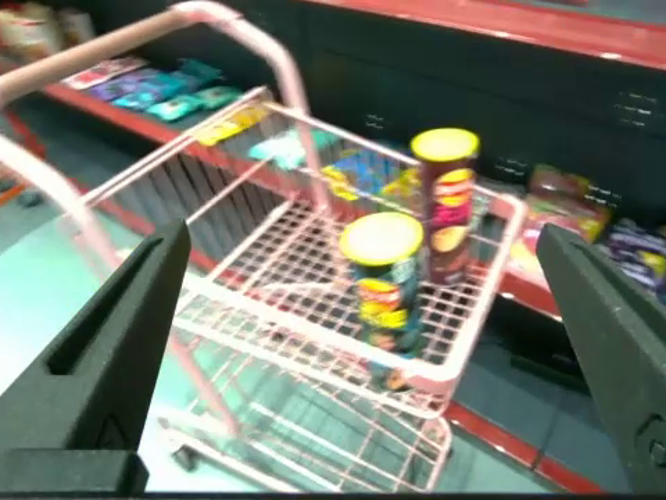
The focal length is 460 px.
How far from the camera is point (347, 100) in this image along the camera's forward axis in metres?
1.123

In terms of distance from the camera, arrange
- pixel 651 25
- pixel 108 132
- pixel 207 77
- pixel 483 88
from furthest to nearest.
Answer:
pixel 108 132, pixel 207 77, pixel 483 88, pixel 651 25

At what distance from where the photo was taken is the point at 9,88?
1.661ft

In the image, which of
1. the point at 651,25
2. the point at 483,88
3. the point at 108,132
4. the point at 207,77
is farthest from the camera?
the point at 108,132

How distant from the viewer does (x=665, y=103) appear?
75.1cm

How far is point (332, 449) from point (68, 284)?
3.448ft

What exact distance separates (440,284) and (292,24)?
31.12 inches

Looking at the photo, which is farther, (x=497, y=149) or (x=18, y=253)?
(x=18, y=253)

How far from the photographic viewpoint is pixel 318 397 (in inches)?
44.65

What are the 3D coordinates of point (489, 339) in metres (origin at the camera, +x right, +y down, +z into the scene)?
(0.395, 0.225, 1.136)

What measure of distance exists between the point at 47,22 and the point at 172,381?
1383 millimetres

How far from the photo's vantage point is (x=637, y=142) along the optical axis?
0.808 m

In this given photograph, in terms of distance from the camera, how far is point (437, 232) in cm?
57.2

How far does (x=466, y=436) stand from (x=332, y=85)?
0.893m

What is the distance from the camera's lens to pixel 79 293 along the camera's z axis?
57.56 inches

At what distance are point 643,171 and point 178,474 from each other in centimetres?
113.9

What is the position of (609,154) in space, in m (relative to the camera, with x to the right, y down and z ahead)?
(0.520, -0.178, 0.847)

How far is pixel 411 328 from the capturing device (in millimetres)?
447

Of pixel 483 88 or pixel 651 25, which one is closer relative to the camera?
pixel 651 25

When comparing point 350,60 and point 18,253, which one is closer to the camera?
point 350,60

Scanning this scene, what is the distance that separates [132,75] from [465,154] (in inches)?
50.37

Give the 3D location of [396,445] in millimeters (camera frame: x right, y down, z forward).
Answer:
(148, 449, 1039)

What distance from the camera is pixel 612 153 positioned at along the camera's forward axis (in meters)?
0.842
